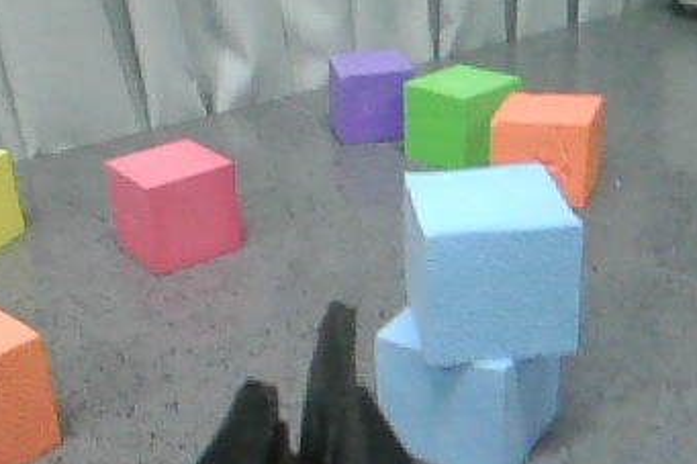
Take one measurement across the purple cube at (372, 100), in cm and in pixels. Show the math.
Physical size ≈ 7.3 cm
Edges: (372, 52), (372, 142)
Size in pixels = 142 - 52 = 90 px
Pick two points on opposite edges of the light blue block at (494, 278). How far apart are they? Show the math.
Physical size ≈ 7.9 cm
Edges: (486, 169), (501, 356)
Size in pixels = √((501 - 486)² + (356 - 169)²) = 188 px
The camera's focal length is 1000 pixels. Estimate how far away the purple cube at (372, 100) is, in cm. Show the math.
Distance = focal length × physical size / size in pixels = 1000 × 7.3 / 90 = 81.1 cm
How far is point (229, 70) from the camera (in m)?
0.904
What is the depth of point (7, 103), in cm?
80.7
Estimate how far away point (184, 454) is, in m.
0.450
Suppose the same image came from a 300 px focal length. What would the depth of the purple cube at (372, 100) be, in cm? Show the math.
Distance = focal length × physical size / size in pixels = 300 × 7.3 / 90 = 24.3 cm
